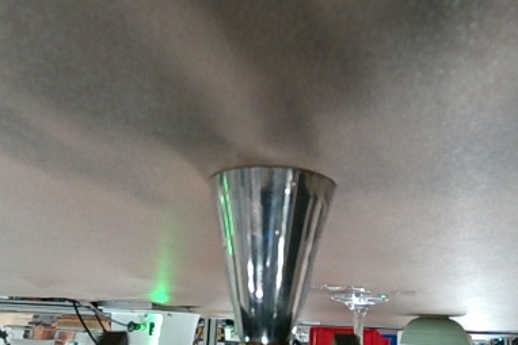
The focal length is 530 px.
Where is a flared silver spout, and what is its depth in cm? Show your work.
Pixel: (274, 207)
Edges: (273, 168), (287, 340)
Size in pixels = √((287 − 273)² + (340 − 168)²) = 173 px
Real size ≈ 5.1 cm
Depth = focal length × real size ÷ size in pixels = 530 × 5.1 ÷ 173 = 15.6 cm
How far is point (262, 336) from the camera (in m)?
0.15
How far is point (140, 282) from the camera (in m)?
0.57
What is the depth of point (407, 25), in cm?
7.9
